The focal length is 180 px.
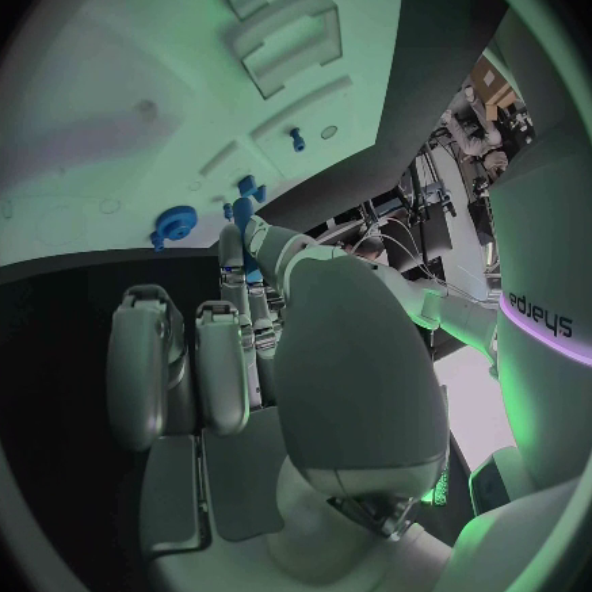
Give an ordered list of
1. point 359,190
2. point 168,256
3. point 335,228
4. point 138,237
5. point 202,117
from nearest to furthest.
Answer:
point 202,117
point 138,237
point 168,256
point 359,190
point 335,228

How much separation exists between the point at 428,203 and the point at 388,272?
1411 mm

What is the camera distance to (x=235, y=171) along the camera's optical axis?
196 millimetres

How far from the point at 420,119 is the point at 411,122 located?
0.82 inches

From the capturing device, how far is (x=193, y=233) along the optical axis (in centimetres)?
29.1

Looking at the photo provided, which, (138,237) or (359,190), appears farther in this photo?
(359,190)

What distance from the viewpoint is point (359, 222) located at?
1642 mm

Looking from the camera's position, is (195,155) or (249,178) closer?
(195,155)

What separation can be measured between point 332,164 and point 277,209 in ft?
0.490

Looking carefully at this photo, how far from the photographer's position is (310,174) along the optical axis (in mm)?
287

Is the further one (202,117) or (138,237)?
(138,237)

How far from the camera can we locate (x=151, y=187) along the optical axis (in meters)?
0.144

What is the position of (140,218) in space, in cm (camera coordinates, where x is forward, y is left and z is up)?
(17.1, 19.4, 7.8)

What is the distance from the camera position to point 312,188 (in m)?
0.367

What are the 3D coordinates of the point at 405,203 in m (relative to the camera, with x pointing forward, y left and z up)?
(0.753, -0.533, 0.359)

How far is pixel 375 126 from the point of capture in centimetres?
21.3

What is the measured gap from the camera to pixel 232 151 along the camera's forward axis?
0.165 m

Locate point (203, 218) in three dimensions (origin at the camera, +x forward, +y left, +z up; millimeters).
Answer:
(265, 150, 101)

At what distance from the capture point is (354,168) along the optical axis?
34.2 centimetres

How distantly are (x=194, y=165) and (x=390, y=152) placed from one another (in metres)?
0.373

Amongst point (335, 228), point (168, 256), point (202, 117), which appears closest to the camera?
point (202, 117)

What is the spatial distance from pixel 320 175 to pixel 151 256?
33.8cm

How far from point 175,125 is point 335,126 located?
175mm
